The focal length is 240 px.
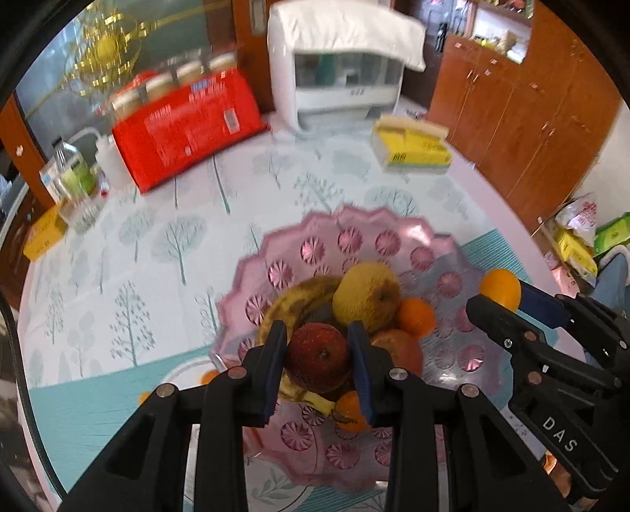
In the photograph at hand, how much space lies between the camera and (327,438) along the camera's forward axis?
0.571 ft

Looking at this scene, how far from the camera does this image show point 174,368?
233mm

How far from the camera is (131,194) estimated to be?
1.268 ft

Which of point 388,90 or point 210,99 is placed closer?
point 210,99

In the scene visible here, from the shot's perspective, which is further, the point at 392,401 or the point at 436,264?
the point at 436,264

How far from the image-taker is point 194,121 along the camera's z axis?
346 millimetres

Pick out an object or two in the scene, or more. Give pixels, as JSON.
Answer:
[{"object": "fluted pink glass fruit bowl", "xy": [315, 229]}]

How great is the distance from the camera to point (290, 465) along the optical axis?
137 mm

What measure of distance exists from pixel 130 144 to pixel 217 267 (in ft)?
0.976

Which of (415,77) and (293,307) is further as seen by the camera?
(415,77)

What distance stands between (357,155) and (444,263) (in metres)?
0.281

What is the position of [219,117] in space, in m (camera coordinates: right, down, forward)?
(-0.179, -0.284, 0.371)

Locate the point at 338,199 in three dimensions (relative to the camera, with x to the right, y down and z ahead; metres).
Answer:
(0.038, -0.103, 0.360)

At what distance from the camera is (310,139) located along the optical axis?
448 mm

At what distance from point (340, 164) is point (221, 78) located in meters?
0.291

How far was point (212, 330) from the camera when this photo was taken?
25.9 cm

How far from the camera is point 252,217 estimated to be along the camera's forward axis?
1.122 ft

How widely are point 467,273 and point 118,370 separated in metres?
0.448
